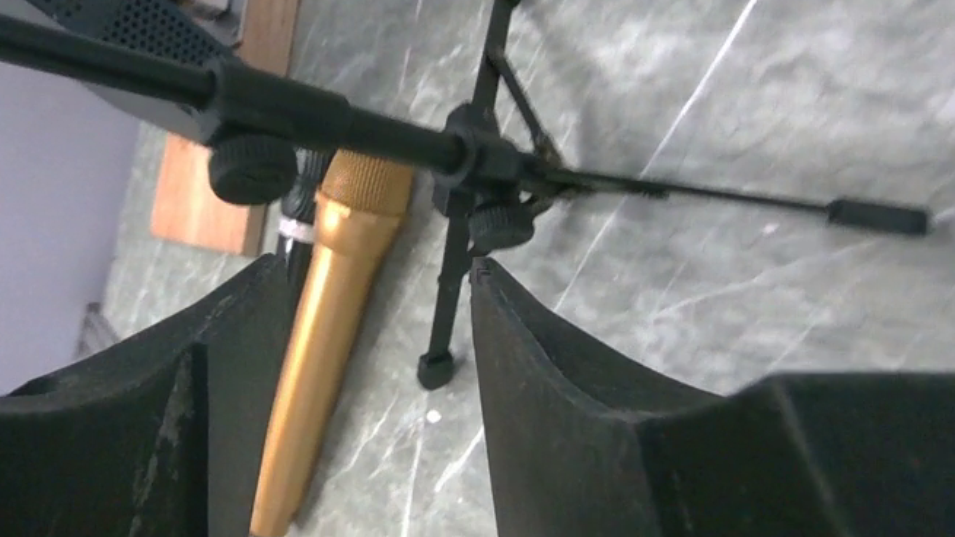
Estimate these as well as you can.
how much further forward from the gripper tips to the gold microphone seen at column 333, row 323
a) 7.8 cm b) 17.3 cm c) 11.6 cm d) 25.8 cm
a) 7.8 cm
How far do the arm's fingertips sit from the tripod pole seen at column 209, row 86?
a) 6.1 cm b) 3.0 cm
a) 6.1 cm
On which side, left or right, of the fingers is the gold microphone seen at column 333, row 323?
a) right b) left
b) left
